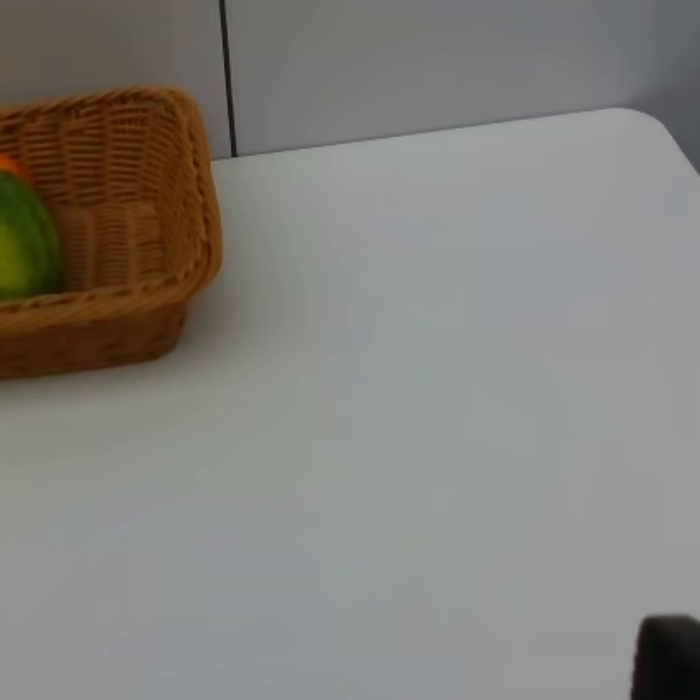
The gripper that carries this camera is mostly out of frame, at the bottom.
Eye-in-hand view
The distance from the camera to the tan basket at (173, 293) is 498 millimeters.
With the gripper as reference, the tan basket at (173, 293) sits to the left.
